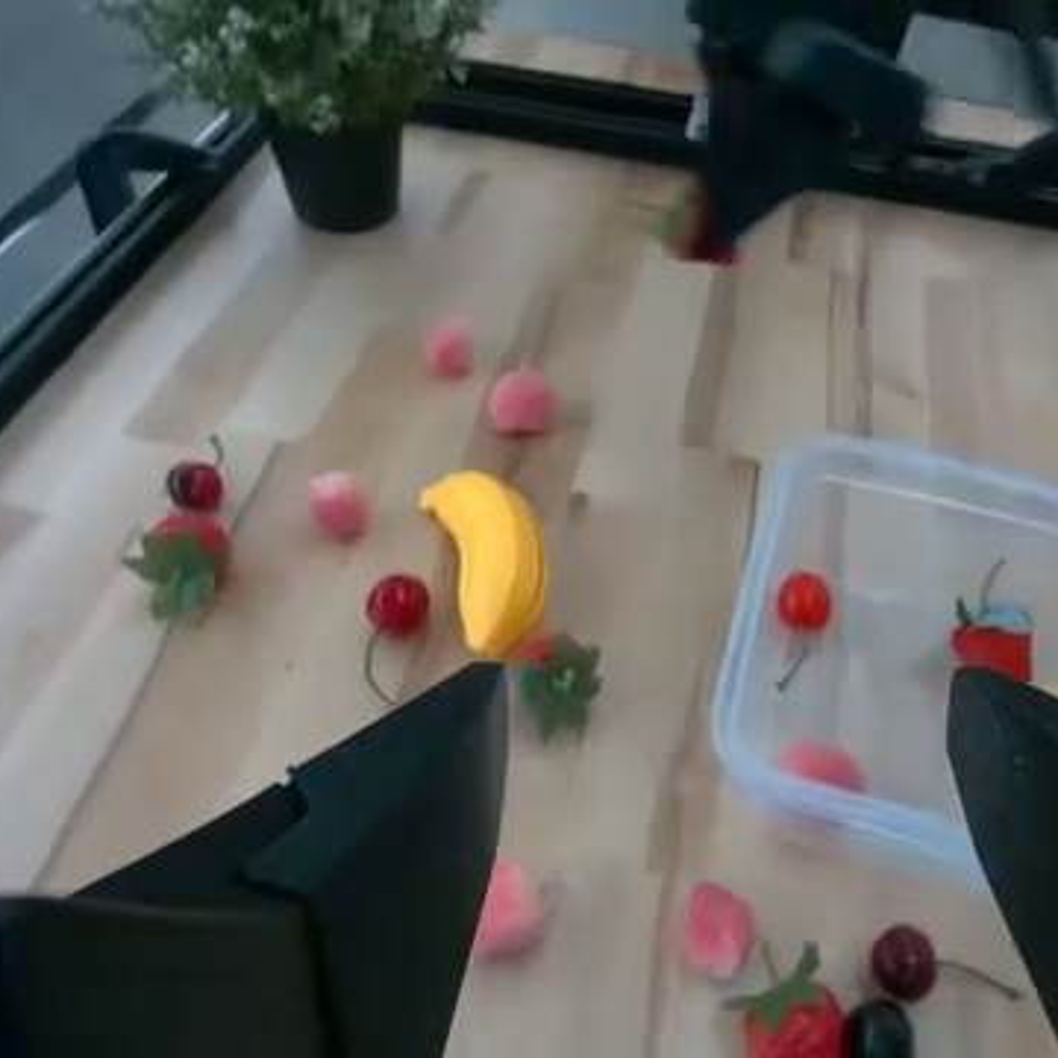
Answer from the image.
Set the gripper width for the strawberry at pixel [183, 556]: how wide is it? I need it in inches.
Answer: Something like 1.6 in.
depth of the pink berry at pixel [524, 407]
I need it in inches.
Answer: Estimated at 18.3 in.
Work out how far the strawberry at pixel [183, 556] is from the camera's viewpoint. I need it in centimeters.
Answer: I'd estimate 38.2 cm.
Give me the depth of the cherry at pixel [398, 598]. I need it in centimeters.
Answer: That's 38.2 cm.
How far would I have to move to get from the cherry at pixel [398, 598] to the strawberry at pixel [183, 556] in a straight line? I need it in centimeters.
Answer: Roughly 8.8 cm in a straight line.
